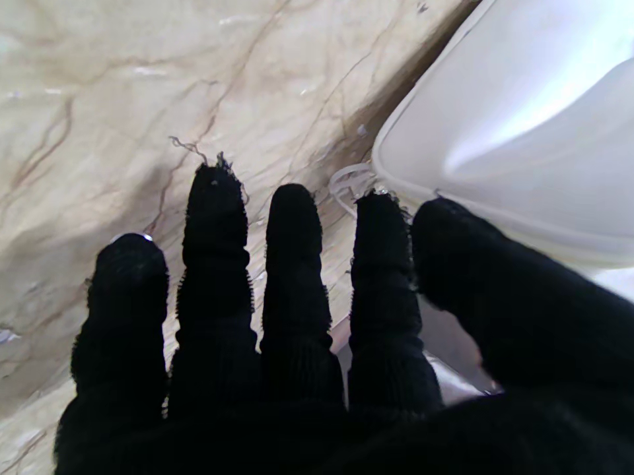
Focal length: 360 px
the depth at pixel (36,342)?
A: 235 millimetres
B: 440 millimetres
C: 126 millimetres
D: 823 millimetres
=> C: 126 millimetres
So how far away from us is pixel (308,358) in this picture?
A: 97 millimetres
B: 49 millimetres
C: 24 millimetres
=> A: 97 millimetres
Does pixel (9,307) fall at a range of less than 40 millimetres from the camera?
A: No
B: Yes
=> A: No
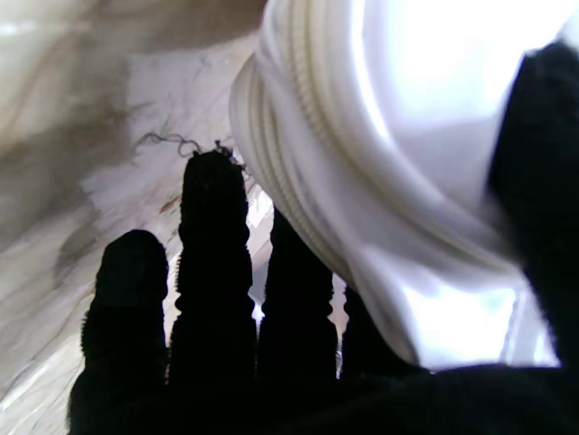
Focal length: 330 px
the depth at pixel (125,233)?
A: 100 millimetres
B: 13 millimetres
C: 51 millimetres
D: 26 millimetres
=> A: 100 millimetres
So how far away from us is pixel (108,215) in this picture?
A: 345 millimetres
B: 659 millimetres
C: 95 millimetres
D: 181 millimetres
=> C: 95 millimetres
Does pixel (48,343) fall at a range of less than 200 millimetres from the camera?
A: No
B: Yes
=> B: Yes
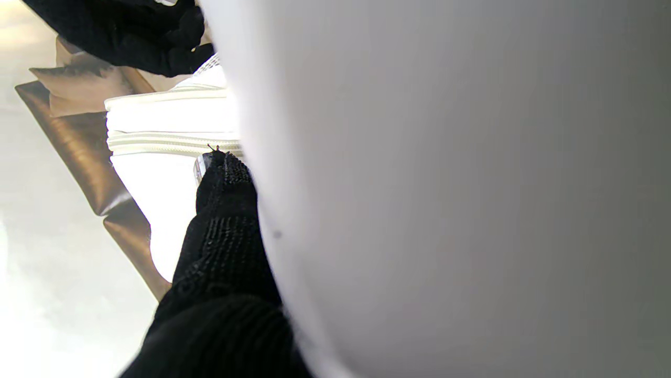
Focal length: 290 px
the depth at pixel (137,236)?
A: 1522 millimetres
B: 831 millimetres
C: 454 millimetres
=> C: 454 millimetres
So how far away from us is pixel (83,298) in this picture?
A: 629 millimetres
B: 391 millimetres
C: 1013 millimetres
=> B: 391 millimetres
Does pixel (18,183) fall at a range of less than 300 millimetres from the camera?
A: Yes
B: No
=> B: No
